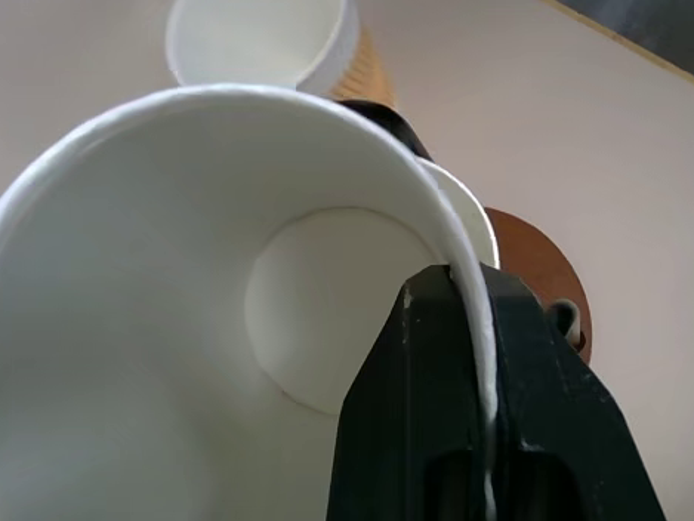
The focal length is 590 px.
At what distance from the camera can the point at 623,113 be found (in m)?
0.236

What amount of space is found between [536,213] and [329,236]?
13.1 centimetres

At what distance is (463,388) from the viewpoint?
0.061 m

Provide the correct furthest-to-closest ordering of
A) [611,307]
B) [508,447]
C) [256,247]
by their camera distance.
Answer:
[611,307] > [256,247] > [508,447]

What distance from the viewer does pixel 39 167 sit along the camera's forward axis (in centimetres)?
7.1

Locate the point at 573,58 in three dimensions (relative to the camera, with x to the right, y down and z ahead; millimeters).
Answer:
(101, -90, 249)

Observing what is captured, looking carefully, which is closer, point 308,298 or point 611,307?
point 308,298

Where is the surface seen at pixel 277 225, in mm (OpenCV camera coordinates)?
(-16, -8, 138)

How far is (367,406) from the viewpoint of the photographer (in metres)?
0.062

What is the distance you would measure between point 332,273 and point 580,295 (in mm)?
126

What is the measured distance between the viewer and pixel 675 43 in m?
0.410

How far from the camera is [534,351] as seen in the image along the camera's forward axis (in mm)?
64

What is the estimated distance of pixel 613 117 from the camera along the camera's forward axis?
0.778 feet

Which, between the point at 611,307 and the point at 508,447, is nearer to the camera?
the point at 508,447

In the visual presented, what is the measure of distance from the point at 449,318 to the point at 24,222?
0.172 ft

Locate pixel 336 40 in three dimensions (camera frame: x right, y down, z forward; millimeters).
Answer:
(-4, -82, 216)

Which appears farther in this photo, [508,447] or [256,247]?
[256,247]

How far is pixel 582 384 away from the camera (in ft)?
0.199

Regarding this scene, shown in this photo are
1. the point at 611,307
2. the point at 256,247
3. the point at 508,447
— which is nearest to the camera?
the point at 508,447

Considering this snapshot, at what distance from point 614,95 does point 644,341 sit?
105 millimetres

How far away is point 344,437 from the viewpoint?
0.061 meters
